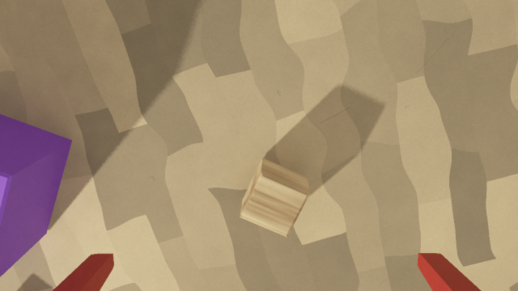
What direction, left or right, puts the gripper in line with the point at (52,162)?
Left
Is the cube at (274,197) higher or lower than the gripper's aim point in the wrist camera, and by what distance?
0.1 inches up
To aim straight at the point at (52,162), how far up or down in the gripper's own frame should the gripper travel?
0.6 inches up
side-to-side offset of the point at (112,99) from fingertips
2.5 inches to the left
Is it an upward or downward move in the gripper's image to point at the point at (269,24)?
Up
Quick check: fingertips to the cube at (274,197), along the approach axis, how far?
1.8 inches
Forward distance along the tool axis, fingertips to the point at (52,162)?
2.0 inches
